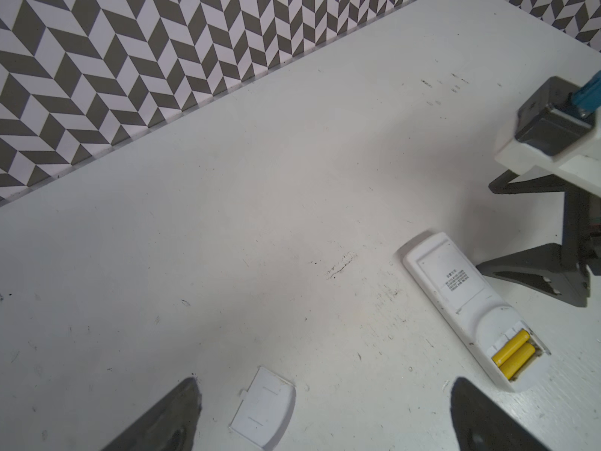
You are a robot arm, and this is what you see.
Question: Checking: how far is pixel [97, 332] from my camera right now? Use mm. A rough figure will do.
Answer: 242

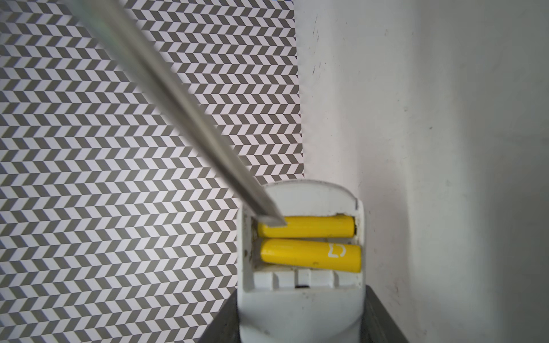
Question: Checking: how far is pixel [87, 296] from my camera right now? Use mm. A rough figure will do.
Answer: 435

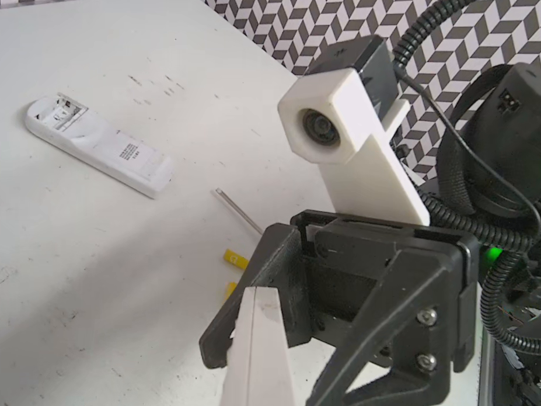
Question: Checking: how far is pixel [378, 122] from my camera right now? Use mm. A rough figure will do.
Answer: 176

